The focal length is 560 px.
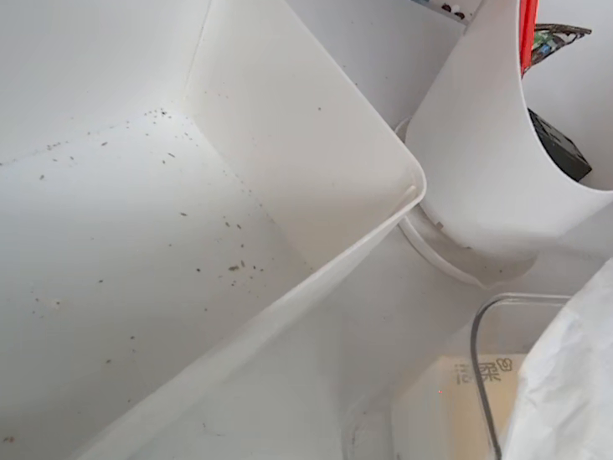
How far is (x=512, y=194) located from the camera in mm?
262

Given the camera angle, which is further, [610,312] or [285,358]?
[285,358]

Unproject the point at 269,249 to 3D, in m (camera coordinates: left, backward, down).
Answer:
(0.015, -0.294, 0.010)

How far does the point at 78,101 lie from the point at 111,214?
46 millimetres

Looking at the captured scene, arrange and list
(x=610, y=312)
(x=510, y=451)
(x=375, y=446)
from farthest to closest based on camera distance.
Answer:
(x=375, y=446)
(x=610, y=312)
(x=510, y=451)

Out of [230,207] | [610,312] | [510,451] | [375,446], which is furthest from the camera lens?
[230,207]

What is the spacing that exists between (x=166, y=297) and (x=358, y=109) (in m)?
0.113

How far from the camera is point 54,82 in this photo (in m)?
0.252

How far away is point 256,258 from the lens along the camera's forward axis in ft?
0.950

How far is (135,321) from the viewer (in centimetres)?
25.4

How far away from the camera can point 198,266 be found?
0.908 feet

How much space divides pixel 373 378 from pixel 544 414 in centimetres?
12.1

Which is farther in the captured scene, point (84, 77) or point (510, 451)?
point (84, 77)

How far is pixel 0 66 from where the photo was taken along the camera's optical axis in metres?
0.228

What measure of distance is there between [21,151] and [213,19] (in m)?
0.095

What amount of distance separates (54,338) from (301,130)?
0.124 meters

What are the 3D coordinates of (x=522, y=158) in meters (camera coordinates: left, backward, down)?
(-0.100, -0.246, -0.031)

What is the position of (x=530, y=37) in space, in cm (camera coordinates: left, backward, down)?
(-10.4, -24.8, -8.3)

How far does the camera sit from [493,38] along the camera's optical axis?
9.69 inches

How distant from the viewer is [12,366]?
0.762 feet

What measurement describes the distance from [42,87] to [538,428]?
0.218 metres

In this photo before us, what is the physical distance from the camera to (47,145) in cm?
27.9

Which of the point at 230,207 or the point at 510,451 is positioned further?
the point at 230,207
